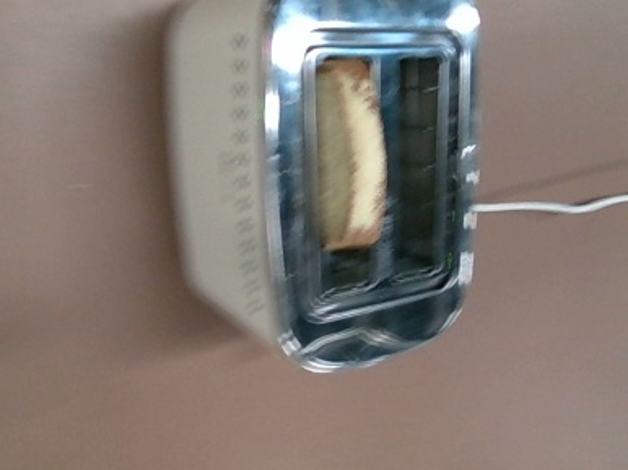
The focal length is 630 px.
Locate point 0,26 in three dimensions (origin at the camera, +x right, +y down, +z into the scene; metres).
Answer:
(-0.211, -0.140, 0.425)

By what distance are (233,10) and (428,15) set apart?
0.115 m

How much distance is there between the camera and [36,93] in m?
0.443

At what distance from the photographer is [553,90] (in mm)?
698

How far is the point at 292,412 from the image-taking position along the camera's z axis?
605 mm

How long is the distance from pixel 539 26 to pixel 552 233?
0.231 m

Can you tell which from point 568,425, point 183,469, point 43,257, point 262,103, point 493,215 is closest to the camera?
point 262,103

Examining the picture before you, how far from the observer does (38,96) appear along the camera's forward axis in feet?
1.456

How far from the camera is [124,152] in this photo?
48.1cm

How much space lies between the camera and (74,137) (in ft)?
1.512

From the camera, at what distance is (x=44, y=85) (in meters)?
0.445

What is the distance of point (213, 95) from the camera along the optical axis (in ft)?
1.325

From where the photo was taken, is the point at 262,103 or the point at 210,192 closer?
the point at 262,103

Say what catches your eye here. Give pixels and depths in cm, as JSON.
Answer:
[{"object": "toaster", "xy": [220, 204], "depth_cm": 42.3}, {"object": "bread", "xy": [347, 176], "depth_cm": 36.8}]

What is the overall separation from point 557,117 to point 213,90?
0.452 metres

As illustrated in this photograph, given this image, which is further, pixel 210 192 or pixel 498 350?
pixel 498 350

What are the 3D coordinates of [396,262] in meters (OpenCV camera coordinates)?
(0.053, 0.018, 0.412)

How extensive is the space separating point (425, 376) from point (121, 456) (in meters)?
0.331
